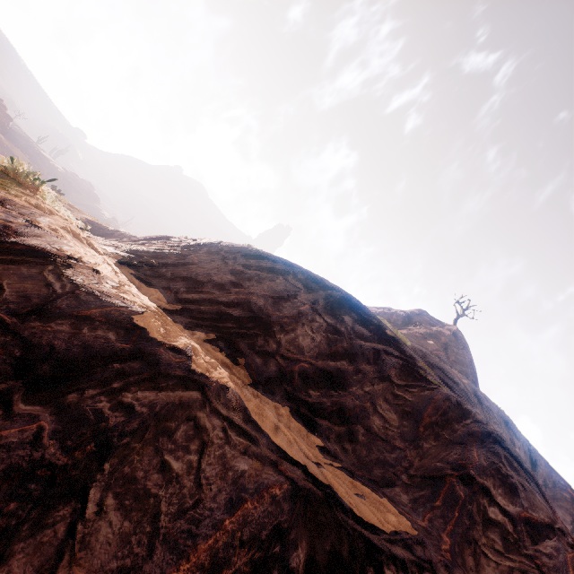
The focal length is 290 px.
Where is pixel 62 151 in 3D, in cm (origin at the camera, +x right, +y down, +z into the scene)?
(-6037, -3651, 7712)

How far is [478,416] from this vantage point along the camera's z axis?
414 centimetres

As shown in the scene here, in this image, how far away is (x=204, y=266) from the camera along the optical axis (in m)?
5.64

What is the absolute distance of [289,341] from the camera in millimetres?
4336

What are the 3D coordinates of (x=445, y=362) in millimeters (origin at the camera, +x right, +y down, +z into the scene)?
(11841, 5669, 21469)

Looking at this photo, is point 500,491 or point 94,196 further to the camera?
point 94,196

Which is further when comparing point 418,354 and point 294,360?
point 418,354

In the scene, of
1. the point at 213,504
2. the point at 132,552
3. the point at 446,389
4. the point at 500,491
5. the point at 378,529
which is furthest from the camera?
the point at 446,389

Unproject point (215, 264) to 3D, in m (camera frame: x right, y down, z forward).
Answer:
(-1.45, -0.46, 5.82)

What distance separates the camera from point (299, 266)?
7.05 metres

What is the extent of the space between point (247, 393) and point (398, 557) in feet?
5.02

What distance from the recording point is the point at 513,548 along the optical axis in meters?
2.53

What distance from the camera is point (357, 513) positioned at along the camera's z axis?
2.08 meters

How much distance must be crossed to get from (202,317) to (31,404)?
274 centimetres

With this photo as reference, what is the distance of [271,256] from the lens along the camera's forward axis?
6.95m

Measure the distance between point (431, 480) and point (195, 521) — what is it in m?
2.73

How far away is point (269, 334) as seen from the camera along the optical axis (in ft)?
14.1

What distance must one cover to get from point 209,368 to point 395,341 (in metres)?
4.63

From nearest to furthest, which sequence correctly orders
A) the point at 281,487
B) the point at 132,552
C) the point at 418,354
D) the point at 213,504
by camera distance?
the point at 132,552, the point at 213,504, the point at 281,487, the point at 418,354

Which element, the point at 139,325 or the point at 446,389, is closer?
the point at 139,325

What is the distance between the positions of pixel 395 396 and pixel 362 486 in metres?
1.77

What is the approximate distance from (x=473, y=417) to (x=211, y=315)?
4.07 metres

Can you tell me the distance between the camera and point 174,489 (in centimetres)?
149
